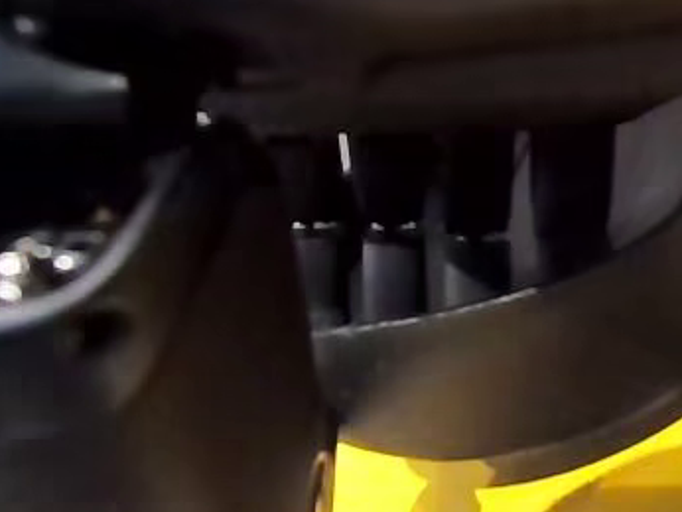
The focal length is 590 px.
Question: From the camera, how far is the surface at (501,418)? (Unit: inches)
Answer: 3.9

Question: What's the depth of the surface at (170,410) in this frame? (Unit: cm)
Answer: 5.2

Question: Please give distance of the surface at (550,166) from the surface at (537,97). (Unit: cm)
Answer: 2.7

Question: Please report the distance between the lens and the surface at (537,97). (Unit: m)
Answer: 0.058

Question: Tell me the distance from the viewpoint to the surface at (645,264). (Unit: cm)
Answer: 8.5

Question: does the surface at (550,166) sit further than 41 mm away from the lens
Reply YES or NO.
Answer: YES.

